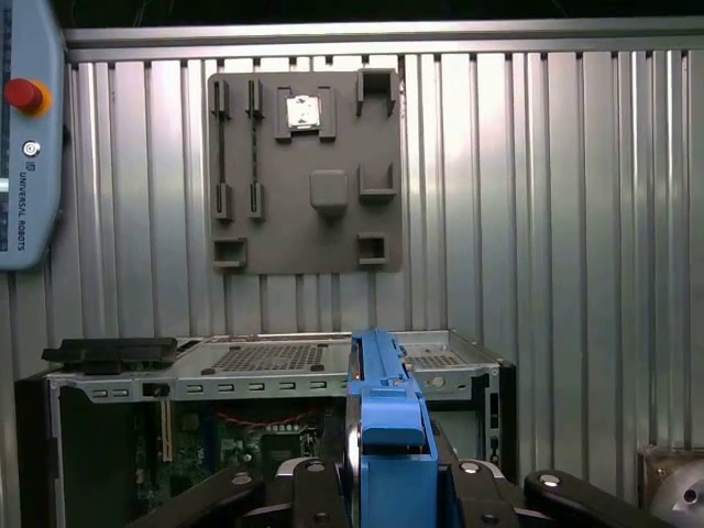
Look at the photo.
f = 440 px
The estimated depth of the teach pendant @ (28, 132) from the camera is 43.6 cm.
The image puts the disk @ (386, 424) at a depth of 11.6 cm.
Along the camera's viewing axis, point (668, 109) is 48.6 cm out.
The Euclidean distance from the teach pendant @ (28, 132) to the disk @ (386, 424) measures 49.9 cm.
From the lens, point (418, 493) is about 11.3 cm away.
